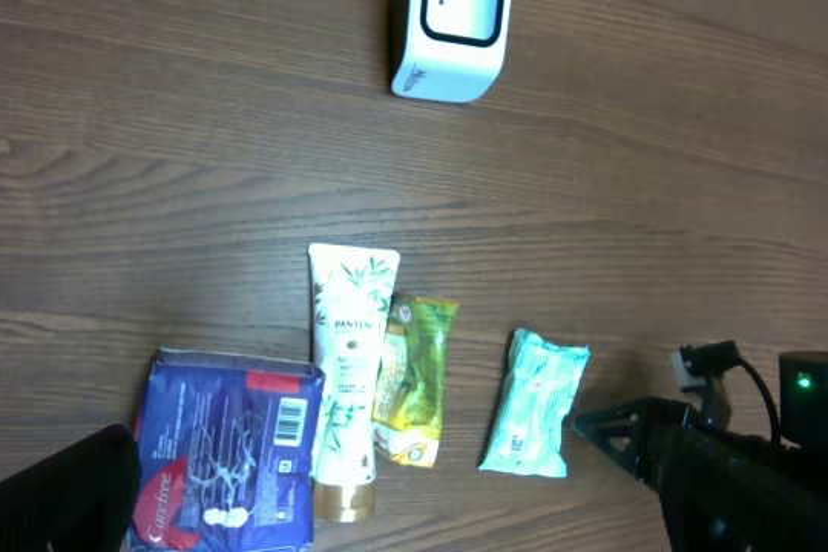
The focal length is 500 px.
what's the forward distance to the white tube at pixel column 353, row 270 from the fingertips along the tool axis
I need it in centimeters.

30.2

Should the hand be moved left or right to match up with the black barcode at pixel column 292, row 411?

left

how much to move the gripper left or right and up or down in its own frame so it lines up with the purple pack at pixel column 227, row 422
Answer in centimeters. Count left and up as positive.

+11.1, -16.3

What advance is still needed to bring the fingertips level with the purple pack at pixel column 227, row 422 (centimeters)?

18.7

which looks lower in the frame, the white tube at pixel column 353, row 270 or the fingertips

the fingertips

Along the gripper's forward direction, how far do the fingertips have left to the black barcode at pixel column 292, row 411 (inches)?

8.0

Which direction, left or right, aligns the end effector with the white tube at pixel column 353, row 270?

left

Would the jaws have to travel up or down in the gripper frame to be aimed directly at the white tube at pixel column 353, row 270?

down

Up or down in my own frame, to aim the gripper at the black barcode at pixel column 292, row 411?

down

